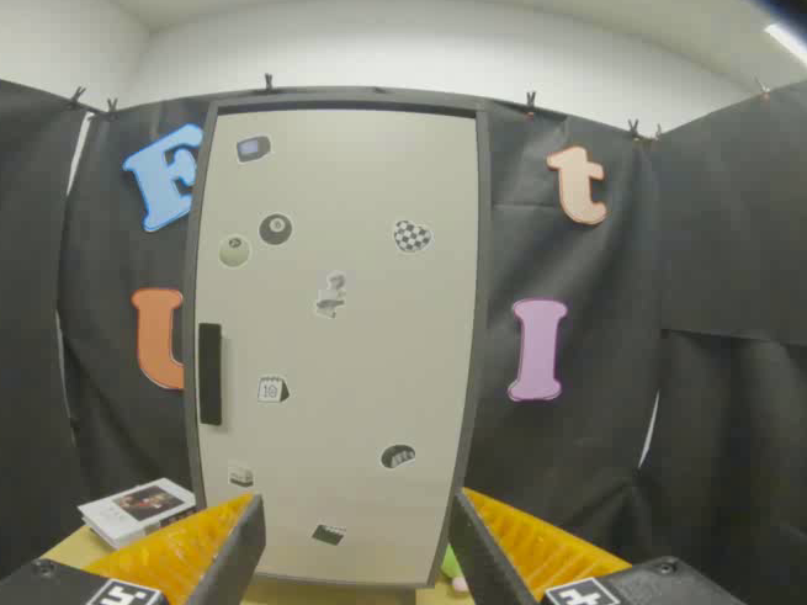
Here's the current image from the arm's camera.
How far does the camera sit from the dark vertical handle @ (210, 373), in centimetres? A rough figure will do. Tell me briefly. 51 centimeters or so.
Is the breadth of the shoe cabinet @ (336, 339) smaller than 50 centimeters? yes
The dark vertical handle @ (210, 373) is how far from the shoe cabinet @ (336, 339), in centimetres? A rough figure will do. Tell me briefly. roughly 18 centimeters
